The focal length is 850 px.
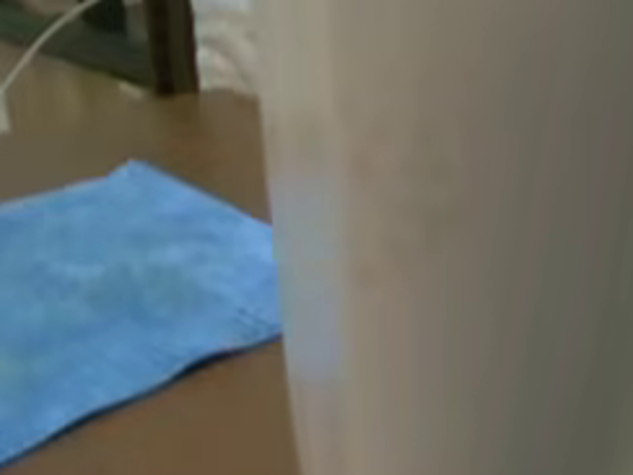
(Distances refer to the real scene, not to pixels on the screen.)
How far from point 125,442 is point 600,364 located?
1.187ft

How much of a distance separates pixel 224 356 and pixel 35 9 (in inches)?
43.51

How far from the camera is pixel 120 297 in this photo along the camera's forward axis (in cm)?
50.8

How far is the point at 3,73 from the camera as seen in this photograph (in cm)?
152.4

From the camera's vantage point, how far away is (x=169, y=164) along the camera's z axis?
0.727 meters

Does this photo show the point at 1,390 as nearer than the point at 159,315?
Yes

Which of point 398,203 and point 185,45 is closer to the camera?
point 398,203

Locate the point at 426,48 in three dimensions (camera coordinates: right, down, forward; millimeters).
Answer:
(6, -10, 46)

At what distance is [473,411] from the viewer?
0.053 meters

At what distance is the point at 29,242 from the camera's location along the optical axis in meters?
0.595

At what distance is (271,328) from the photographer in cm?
46.1

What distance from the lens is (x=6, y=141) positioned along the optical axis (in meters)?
0.819

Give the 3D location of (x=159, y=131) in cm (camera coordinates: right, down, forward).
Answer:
(-13.7, -9.5, 81.4)

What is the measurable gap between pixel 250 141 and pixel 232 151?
0.026 meters

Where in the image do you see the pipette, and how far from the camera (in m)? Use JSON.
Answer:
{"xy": [481, 271], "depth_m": 0.050}

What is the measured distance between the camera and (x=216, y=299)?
497 millimetres

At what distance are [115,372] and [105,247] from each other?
155 mm

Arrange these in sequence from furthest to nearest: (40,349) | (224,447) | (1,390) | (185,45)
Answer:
1. (185,45)
2. (40,349)
3. (1,390)
4. (224,447)
